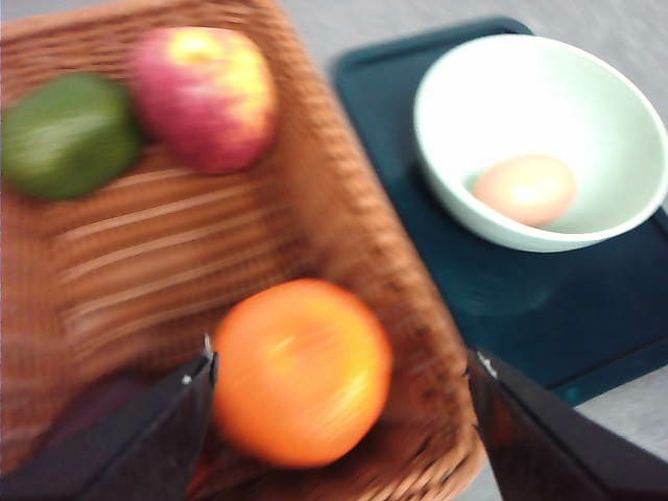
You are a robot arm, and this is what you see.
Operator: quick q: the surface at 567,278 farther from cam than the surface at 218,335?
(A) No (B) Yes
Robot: (B)
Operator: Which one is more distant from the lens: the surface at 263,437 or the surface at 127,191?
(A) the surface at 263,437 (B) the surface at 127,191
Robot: (B)
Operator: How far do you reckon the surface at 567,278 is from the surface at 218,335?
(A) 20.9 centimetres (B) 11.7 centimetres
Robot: (A)
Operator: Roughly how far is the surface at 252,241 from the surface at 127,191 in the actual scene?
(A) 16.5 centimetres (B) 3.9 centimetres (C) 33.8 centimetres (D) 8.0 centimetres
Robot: (D)
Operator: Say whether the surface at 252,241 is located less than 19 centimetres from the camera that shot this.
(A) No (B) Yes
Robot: (A)
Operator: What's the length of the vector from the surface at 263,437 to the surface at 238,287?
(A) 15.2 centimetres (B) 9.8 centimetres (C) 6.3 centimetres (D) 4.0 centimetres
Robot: (B)
